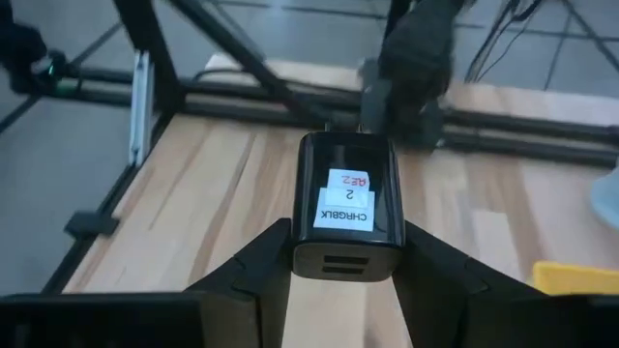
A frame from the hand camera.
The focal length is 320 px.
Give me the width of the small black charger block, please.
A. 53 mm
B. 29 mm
B
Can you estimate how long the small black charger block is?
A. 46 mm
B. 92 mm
A
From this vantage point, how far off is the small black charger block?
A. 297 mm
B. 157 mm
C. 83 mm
C
